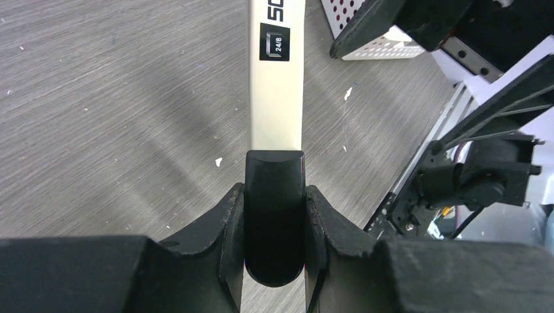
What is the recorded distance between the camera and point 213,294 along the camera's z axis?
7.7 centimetres

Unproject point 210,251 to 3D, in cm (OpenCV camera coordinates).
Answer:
(-1.7, 2.4, 7.3)

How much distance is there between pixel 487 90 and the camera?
0.603 metres

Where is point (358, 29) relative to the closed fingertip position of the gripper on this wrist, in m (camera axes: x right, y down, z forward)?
(0.057, -0.103, 0.037)

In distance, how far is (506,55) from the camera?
191mm

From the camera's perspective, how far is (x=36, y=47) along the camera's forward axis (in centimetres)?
24.7

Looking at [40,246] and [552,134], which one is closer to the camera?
[40,246]

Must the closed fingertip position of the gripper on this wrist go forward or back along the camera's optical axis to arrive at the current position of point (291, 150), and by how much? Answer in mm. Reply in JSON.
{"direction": "back", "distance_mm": 25}

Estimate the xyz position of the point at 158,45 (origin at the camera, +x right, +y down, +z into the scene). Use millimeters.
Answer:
(-127, -122, 302)

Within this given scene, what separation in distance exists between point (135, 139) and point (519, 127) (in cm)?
30.9

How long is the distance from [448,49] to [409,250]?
0.227m

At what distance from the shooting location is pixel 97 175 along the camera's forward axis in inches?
9.74

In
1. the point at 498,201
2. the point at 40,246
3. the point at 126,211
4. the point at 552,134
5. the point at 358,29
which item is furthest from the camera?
the point at 552,134

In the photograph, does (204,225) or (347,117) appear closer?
(204,225)

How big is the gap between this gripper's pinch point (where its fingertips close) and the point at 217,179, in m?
0.162

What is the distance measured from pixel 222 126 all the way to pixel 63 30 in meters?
0.172

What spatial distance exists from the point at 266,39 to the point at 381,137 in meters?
0.367

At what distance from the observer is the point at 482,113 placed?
0.498 feet

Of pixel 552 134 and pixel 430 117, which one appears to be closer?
pixel 430 117

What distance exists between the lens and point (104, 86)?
0.875 feet

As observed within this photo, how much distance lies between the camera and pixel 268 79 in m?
0.121

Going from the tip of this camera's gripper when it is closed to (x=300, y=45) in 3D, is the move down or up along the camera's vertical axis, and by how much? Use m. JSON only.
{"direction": "up", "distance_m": 0.066}

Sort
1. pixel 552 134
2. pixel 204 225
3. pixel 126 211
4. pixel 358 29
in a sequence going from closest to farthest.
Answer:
pixel 204 225
pixel 358 29
pixel 126 211
pixel 552 134

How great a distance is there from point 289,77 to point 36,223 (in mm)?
235

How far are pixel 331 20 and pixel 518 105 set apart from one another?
0.328 meters

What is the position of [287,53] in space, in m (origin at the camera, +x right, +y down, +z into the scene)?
(0.004, -0.045, 0.120)

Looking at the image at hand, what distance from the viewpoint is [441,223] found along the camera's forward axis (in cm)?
46.1
